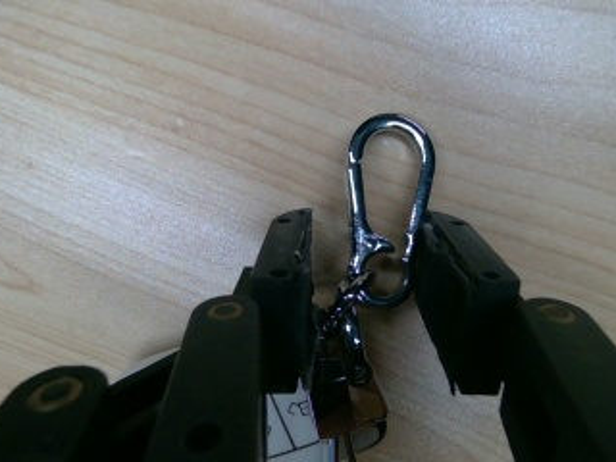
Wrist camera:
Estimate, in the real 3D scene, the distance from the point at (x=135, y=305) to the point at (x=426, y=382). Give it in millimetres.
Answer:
~83 millimetres
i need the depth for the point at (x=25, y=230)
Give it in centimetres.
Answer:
~12 centimetres
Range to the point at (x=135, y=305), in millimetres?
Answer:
~117 millimetres
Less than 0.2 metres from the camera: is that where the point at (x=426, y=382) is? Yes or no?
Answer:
yes
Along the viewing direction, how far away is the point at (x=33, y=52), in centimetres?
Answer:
~11 centimetres
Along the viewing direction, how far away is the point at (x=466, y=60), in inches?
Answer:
~4 inches
